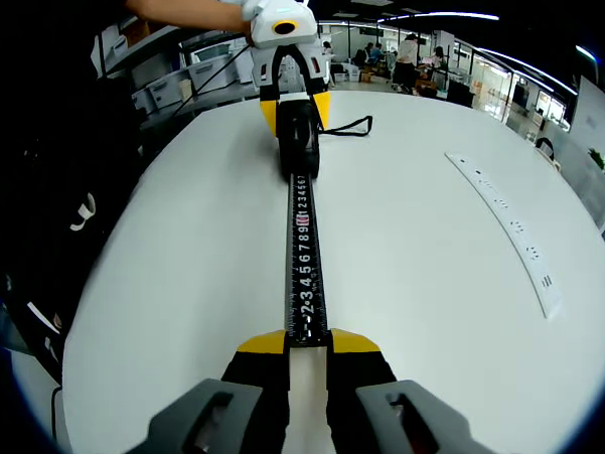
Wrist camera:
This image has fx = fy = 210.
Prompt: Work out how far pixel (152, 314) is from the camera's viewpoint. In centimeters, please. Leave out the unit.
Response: 14.5

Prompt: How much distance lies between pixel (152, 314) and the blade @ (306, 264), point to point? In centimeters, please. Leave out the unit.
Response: 14.9

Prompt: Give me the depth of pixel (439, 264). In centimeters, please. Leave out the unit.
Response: 15.6

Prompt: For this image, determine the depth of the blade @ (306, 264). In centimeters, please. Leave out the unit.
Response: 15.6

